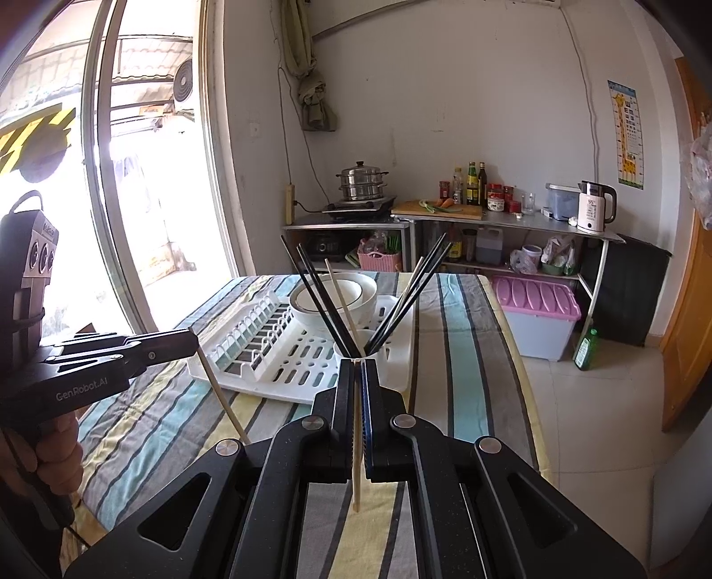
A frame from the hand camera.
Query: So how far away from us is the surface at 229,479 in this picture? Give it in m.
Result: 0.05m.
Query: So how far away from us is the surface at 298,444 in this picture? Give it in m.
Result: 0.07m.
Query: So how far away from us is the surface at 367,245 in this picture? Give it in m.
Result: 1.46m.
